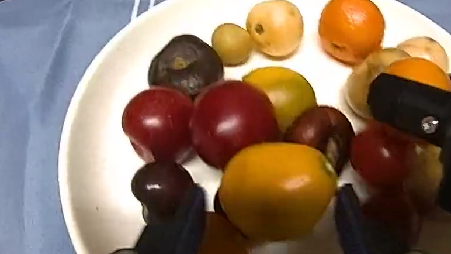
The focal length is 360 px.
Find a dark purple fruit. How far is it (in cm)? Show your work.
Location: (183, 65)
Endpoints: (155, 56), (223, 74)
Size in the image = sqrt((223 - 155)^2 + (74 - 56)^2) = 70 px
True size: about 4.1 cm
Distance = focal length * true size / size in the image = 360 * 4.1 / 70 = 21.1 cm
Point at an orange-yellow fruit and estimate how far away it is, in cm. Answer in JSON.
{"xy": [277, 198], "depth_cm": 9.6}
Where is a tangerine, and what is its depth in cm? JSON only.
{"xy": [351, 27], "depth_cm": 21.4}
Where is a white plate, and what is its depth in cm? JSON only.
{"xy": [94, 103], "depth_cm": 17.8}
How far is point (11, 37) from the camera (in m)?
0.232
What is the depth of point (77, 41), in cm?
23.5
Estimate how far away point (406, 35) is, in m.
0.238
